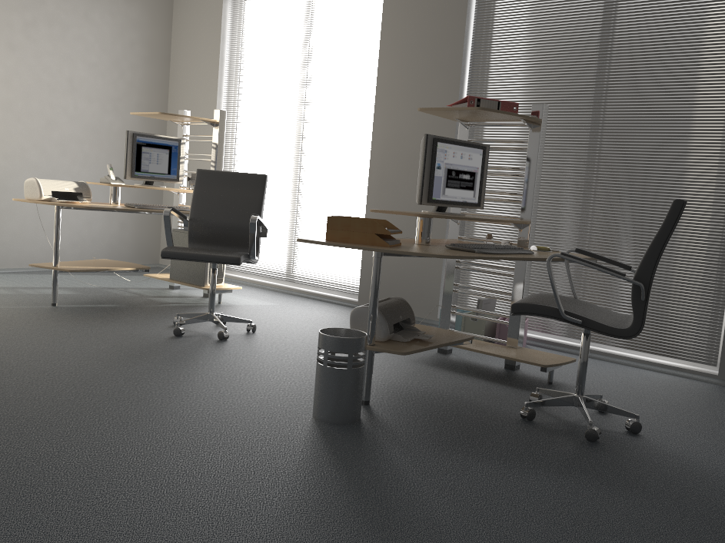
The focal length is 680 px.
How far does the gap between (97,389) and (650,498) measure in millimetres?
2296

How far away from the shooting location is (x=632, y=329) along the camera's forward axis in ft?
9.27

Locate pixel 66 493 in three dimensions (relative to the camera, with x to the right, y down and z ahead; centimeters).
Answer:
(-88, 66, 203)

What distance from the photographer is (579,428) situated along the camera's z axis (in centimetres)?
307

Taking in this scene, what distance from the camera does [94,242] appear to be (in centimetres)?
688

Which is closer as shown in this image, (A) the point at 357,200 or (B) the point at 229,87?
(A) the point at 357,200

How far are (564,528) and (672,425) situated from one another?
4.69ft

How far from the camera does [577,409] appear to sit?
3.35 m

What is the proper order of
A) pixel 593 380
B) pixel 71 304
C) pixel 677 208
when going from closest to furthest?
pixel 677 208, pixel 593 380, pixel 71 304

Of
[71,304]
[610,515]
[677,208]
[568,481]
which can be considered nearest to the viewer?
[610,515]

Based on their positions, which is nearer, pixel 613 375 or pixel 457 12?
pixel 613 375

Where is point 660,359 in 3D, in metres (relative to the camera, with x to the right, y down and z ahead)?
(1.96, 0.58, 4.48)

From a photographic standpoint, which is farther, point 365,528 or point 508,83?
point 508,83

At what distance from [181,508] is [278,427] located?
2.55ft

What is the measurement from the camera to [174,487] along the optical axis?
2132mm

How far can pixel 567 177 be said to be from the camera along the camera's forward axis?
476cm

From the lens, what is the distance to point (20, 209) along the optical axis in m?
6.25

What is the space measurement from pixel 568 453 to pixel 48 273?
17.2ft

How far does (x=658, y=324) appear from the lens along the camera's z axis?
4.42m

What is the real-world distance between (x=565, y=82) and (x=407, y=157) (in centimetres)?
134

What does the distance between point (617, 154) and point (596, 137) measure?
0.63 feet

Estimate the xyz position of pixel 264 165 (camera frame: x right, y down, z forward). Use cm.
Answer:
(-98, -105, 674)

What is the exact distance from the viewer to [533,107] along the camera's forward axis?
392 centimetres
